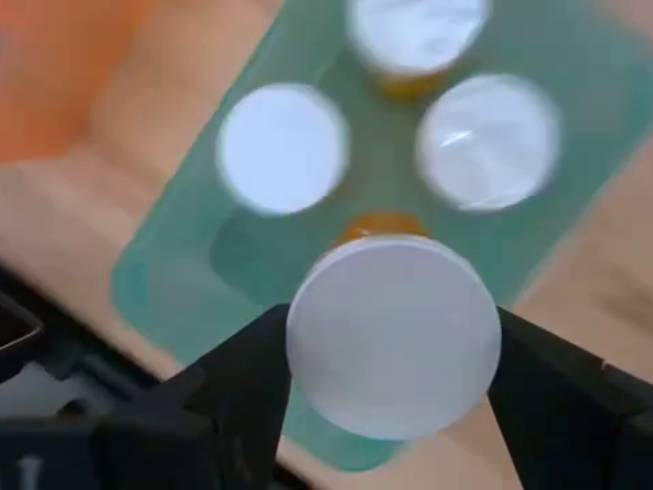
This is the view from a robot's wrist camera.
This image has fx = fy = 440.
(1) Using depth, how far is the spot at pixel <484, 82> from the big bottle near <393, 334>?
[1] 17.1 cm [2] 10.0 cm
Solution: [2] 10.0 cm
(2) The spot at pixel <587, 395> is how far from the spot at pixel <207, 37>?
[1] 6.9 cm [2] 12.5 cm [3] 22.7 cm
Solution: [3] 22.7 cm
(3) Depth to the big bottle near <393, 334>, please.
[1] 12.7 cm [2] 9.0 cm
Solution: [2] 9.0 cm
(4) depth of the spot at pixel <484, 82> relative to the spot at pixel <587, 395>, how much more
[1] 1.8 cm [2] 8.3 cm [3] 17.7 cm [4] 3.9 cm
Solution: [2] 8.3 cm
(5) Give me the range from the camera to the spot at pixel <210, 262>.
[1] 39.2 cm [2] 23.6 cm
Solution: [2] 23.6 cm
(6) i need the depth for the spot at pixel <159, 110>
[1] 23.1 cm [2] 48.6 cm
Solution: [1] 23.1 cm
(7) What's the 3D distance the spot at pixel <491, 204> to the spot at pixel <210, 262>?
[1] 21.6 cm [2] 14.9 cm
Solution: [2] 14.9 cm
